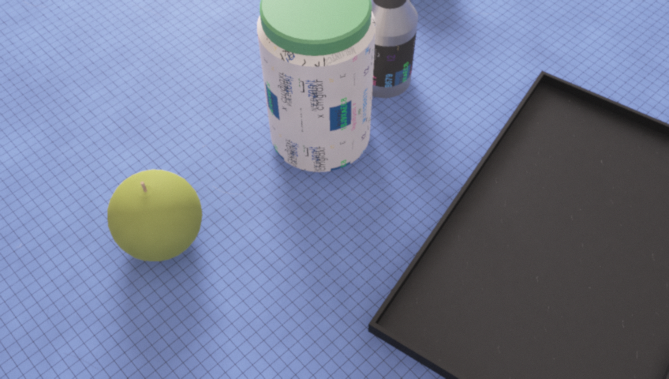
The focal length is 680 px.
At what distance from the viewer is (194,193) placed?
0.53 metres

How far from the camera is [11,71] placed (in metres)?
0.67

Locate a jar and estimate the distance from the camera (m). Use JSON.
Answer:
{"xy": [318, 79], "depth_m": 0.497}

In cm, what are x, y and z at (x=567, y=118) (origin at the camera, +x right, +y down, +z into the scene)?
(21.4, -6.5, 62.5)

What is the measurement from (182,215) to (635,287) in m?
0.35

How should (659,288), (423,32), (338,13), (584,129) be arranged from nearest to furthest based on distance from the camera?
(338,13) < (659,288) < (584,129) < (423,32)

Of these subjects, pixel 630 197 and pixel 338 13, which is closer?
pixel 338 13

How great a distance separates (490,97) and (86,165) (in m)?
0.38

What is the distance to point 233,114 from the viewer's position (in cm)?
63.5

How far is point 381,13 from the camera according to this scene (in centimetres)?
57.7

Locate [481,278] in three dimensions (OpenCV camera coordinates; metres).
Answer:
(0.115, 0.069, 0.531)

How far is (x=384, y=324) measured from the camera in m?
0.51

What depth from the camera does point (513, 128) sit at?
0.62 meters

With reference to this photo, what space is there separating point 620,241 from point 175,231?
1.151 ft

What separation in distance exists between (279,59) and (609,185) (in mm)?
302

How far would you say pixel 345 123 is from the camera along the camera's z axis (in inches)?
21.45

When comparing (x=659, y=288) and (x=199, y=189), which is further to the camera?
(x=199, y=189)

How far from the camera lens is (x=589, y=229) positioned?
556 mm
